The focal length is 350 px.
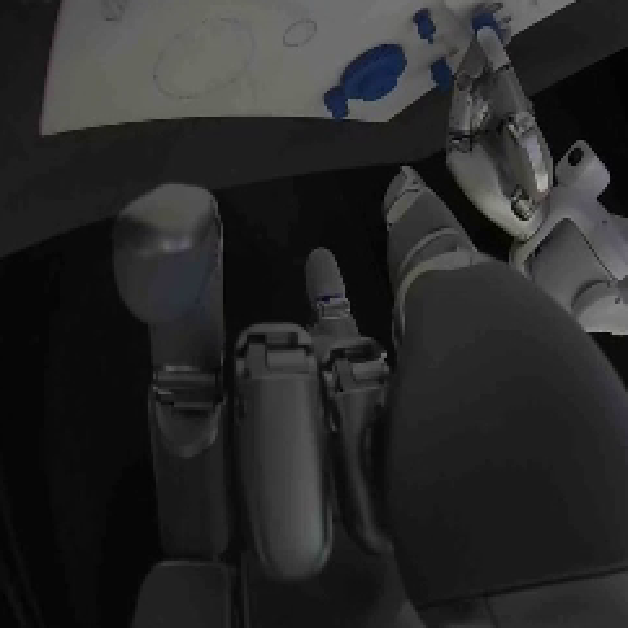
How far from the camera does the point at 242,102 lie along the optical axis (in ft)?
0.836

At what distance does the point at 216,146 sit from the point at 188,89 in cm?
10.3

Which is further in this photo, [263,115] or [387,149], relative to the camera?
[387,149]

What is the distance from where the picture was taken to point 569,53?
1.323ft

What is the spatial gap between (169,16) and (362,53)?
0.538ft

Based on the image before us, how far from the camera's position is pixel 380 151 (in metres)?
0.577

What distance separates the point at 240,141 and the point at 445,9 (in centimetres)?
20.7

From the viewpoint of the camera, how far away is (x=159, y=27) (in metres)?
0.149

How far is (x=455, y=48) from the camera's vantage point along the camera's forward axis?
0.277m

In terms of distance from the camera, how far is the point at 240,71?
216mm

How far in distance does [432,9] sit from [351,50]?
69 mm

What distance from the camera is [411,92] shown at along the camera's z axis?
373mm

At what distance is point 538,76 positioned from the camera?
1.597 feet

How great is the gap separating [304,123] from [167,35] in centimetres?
21.3

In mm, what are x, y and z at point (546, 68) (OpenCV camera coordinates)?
(380, -350, 450)

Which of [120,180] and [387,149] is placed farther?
[387,149]

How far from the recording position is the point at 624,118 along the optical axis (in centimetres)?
94.4

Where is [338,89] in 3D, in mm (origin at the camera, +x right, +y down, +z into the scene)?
(15, -160, 289)

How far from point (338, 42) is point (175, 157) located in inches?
6.18

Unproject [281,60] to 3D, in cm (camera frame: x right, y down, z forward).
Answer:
(-3.0, -14.0, 22.4)
